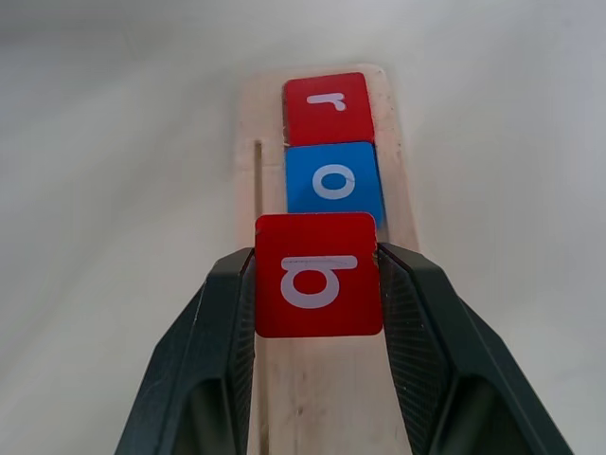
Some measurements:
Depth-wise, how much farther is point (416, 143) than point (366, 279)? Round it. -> My estimate is 2 inches.
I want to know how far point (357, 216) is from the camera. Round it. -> 4 inches.
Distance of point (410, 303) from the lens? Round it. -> 3 inches or so.
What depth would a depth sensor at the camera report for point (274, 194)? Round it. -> About 5 inches.
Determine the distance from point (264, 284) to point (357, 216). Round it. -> Around 1 inch.
